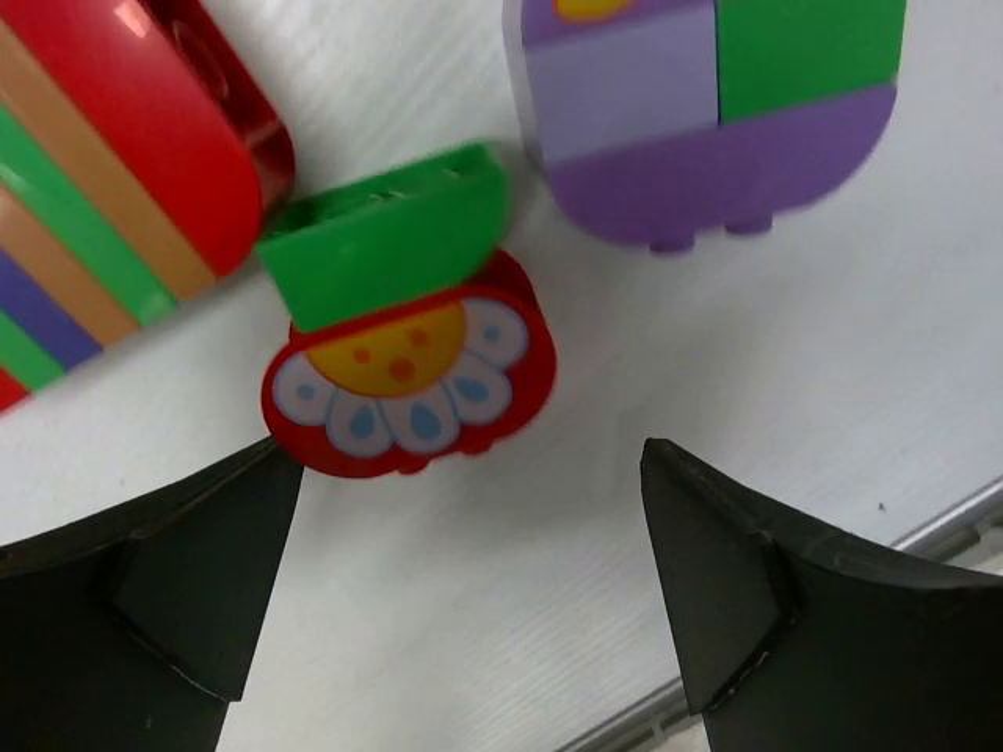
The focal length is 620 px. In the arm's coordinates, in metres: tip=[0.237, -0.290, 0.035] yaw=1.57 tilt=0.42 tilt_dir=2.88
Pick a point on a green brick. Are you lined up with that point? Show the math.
Green brick: at (789, 54)
Spot straight below the gripper: (467, 451)
Error right in the image ≈ 0.055 m
Error up in the image ≈ 0.085 m
Image right, in the arm's axes = (cos(yaw), sin(yaw)) = (cos(1.57), sin(1.57)) = (0.001, 1.000)
Image up, in the arm's axes = (-sin(yaw), cos(yaw)) = (-1.000, 0.001)
Move = error right * image right + error up * image up = 0.055 * (0.001, 1.000) + 0.085 * (-1.000, 0.001) = (-0.085, 0.055) m
Target = tip + move = (0.237, -0.290) + (-0.085, 0.055) = (0.152, -0.235) m
Length of the move = sqrt((-0.085)^2 + 0.055^2) = 0.101 m
Lined up (within 0.02 m)? 0.101 >= 0.02, so no
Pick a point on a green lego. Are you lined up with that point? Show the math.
Green lego: at (392, 238)
Spot straight below the gripper: (467, 451)
Error right in the image ≈ -0.014 m
Error up in the image ≈ 0.055 m
Image right, in the arm's axes = (cos(yaw), sin(yaw)) = (cos(1.57), sin(1.57)) = (0.001, 1.000)
Image up, in the arm's axes = (-sin(yaw), cos(yaw)) = (-1.000, 0.001)
Move = error right * image right + error up * image up = -0.014 * (0.001, 1.000) + 0.055 * (-1.000, 0.001) = (-0.055, -0.014) m
Target = tip + move = (0.237, -0.290) + (-0.055, -0.014) = (0.182, -0.304) m
Length of the move = sqrt((-0.055)^2 + (-0.014)^2) = 0.057 m
Lined up (within 0.02 m)? 0.057 >= 0.02, so no
